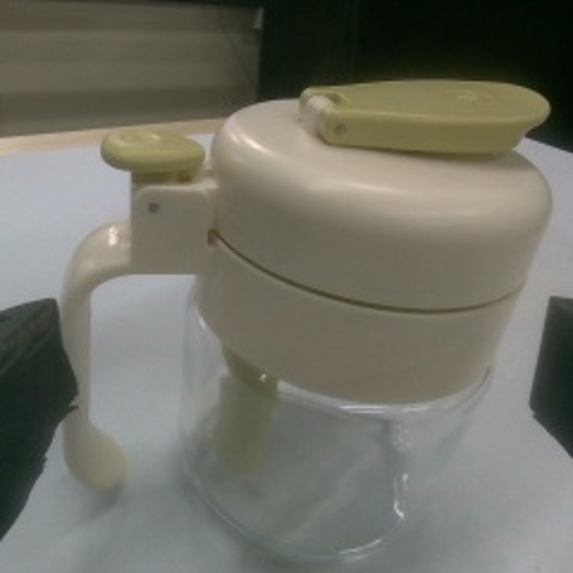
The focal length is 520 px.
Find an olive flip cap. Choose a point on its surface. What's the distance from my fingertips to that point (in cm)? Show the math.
Where the fingertips would meet: pixel (292, 321), depth ≈ 11.4 cm
Olive flip cap: pixel (423, 115), depth ≈ 10.5 cm
Forward = object depth - fingertip depth = 10.5 - 11.4 = -0.9 cm
Right of the fingertips ≈ 2.6 cm
Down from the fingertips ≈ -4.2 cm
Distance = √(forward² + right² + down²) = √((-0.9)² + 2.6² + (-4.2)²) = 5.0 cm
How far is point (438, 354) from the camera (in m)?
0.109
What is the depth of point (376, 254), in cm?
9.7
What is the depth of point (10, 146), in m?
0.453
